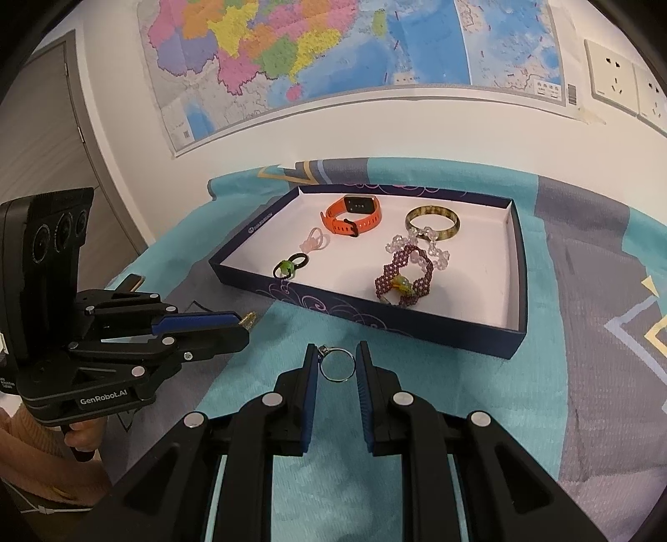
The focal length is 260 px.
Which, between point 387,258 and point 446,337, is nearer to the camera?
point 446,337

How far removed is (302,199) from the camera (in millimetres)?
366

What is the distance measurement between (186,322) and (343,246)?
178 millimetres

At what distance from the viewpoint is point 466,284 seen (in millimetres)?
196

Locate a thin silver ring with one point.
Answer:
[337,366]

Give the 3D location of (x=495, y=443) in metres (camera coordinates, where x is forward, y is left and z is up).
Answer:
(0.052, -0.046, -0.044)

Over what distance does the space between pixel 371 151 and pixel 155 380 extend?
393 mm

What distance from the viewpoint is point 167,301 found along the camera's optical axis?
27.7cm

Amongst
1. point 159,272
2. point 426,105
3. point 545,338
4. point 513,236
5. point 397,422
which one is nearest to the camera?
point 397,422

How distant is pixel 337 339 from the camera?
189mm

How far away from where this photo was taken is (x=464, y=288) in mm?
193

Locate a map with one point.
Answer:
[333, 63]

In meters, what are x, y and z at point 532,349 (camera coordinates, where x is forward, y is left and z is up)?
(0.138, -0.140, -0.044)

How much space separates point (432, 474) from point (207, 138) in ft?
2.268

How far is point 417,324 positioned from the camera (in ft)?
0.526

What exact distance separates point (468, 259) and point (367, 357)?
0.167 m

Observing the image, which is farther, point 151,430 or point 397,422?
point 151,430

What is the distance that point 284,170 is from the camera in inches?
17.24

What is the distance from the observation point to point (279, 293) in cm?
22.0
